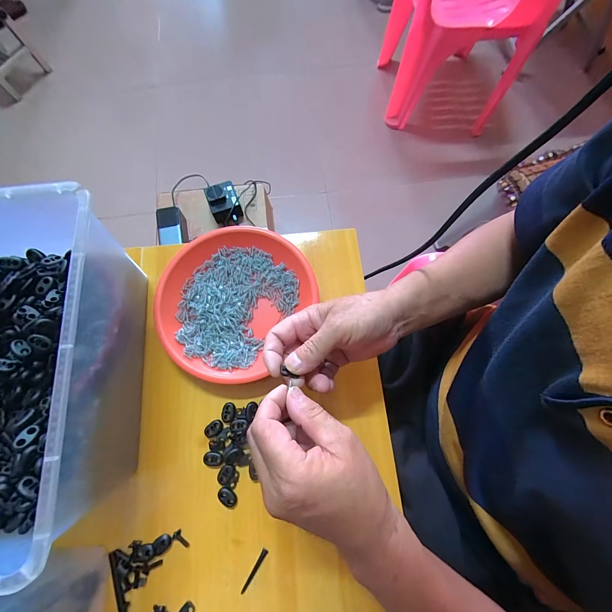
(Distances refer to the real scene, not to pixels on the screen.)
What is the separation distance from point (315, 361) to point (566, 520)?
0.701ft

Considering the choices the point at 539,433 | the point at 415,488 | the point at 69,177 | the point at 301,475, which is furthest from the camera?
the point at 69,177

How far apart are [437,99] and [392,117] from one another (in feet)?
0.65

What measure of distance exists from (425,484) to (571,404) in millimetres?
242

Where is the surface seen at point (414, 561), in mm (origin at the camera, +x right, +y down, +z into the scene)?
(75, 177, 195)

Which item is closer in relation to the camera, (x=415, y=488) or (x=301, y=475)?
(x=301, y=475)

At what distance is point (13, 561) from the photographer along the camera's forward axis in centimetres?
18.5

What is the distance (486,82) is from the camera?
1114 millimetres

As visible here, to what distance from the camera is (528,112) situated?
4.352ft

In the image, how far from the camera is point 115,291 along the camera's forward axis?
1.004 feet

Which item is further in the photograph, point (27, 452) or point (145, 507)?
point (145, 507)

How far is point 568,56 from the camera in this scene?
46.20 inches

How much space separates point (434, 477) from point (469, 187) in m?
1.00

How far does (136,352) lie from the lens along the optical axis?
34.8cm

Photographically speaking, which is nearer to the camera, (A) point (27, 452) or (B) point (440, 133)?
(A) point (27, 452)

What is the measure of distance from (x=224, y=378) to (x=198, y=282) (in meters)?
0.13

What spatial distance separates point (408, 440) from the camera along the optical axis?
0.39m

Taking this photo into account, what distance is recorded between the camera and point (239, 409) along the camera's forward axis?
33.3 cm

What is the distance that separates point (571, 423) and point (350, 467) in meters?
0.16

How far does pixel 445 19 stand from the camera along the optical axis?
0.93 metres

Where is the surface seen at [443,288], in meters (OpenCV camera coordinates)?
(0.143, -0.019, 0.295)

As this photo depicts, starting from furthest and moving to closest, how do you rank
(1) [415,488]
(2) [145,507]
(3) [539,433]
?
(1) [415,488], (2) [145,507], (3) [539,433]

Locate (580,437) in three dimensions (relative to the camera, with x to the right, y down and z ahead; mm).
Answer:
(186, 89, 192)
